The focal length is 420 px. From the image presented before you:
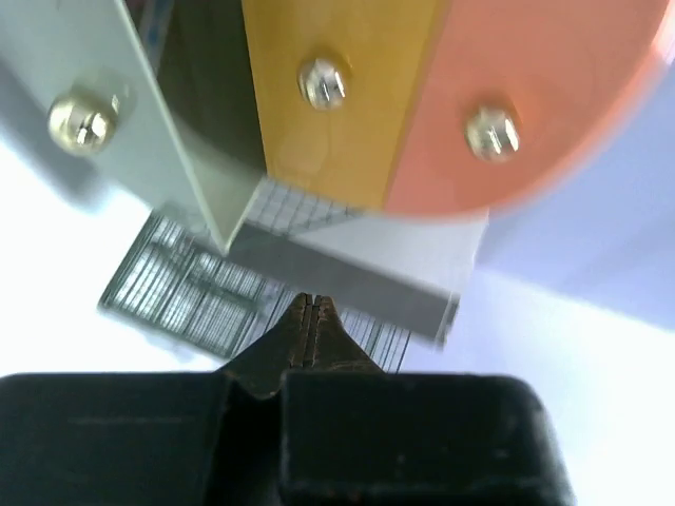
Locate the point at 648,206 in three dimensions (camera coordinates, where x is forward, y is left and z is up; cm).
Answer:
(51.8, -40.3, 6.5)

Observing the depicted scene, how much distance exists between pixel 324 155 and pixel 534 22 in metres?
0.128

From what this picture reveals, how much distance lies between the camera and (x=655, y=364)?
77.3cm

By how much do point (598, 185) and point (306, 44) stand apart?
0.493 metres

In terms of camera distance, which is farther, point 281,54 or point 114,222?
point 114,222

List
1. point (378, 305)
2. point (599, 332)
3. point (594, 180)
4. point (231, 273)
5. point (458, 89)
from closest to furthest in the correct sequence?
point (458, 89) < point (378, 305) < point (231, 273) < point (594, 180) < point (599, 332)

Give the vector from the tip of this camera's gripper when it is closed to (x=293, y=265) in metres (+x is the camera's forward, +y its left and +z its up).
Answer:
(0.235, 0.028, 0.009)

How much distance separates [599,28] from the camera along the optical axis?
0.130 metres

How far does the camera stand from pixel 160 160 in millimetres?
187

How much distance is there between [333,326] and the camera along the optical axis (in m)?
0.110

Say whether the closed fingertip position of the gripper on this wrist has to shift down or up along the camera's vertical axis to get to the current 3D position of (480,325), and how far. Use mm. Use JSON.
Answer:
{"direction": "down", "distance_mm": 116}

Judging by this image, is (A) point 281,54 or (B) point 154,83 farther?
(A) point 281,54

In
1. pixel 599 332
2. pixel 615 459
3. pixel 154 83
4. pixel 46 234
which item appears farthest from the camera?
pixel 599 332

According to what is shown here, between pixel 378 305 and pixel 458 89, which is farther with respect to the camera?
pixel 378 305

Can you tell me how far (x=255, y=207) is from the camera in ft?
1.301

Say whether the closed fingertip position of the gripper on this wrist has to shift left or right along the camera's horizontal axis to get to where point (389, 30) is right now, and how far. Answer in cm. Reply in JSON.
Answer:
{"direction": "right", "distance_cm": 2.8}

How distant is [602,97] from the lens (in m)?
0.151

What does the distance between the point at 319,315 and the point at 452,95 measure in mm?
113

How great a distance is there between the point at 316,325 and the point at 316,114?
0.446 feet

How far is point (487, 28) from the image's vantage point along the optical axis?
14.1 centimetres

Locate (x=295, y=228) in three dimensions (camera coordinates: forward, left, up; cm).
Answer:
(39.1, 3.2, 2.7)

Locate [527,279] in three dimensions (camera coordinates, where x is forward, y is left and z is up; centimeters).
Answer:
(81.1, -39.0, -4.5)

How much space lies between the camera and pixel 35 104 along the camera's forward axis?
0.205 m

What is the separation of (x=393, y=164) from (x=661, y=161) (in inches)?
15.93

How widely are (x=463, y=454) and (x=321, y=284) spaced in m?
0.347

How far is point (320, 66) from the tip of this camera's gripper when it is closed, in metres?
0.100

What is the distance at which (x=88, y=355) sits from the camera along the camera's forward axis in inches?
12.52
